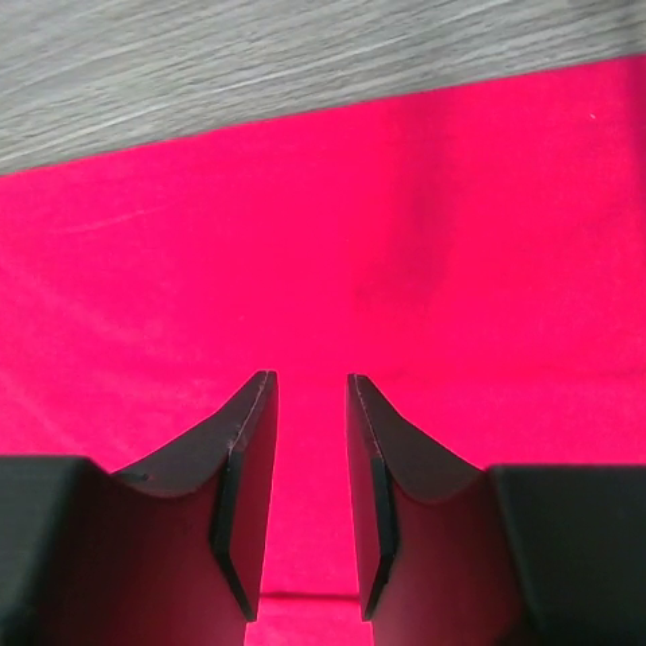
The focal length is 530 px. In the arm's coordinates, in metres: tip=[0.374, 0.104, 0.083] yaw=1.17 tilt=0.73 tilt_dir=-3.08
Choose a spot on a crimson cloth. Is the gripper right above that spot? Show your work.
Crimson cloth: pixel (518, 249)
Spot straight below the gripper: (372, 332)
Offset right in the image ~ 0.051 m
Offset up in the image ~ 0.035 m
Image right, in the arm's axes = (cos(yaw), sin(yaw)) = (cos(1.17), sin(1.17)) = (0.390, 0.921)
Image up, in the arm's axes = (-sin(yaw), cos(yaw)) = (-0.921, 0.390)
Move = offset right * image right + offset up * image up = 0.051 * (0.390, 0.921) + 0.035 * (-0.921, 0.390) = (-0.012, 0.061) m
Target = tip + move = (0.374, 0.104) + (-0.012, 0.061) = (0.362, 0.165) m
Distance to move = sqrt((-0.012)**2 + 0.061**2) = 0.062 m
Lined up (within 0.02 m)? 0.062 >= 0.02, so no
